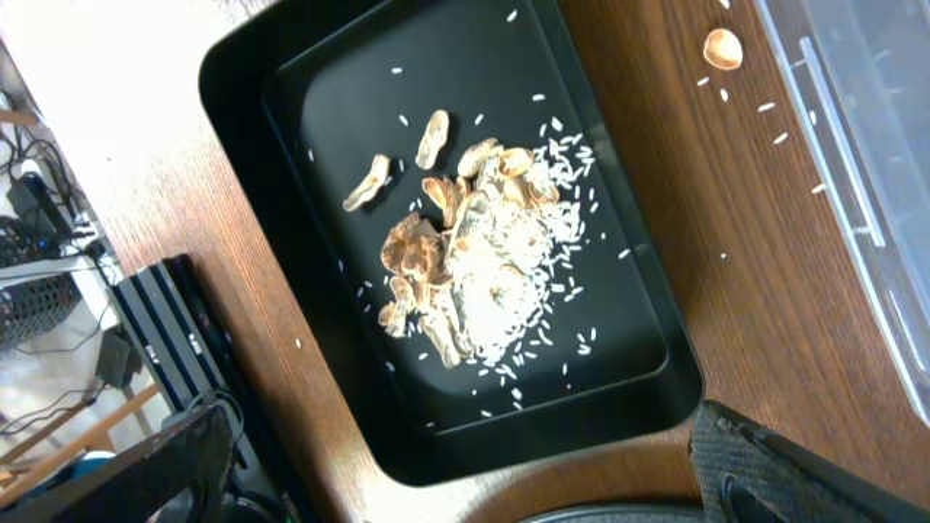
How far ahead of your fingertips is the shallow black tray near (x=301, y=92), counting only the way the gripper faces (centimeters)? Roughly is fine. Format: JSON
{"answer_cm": 22}
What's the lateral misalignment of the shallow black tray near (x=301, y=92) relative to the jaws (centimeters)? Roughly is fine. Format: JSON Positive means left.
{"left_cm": 10}
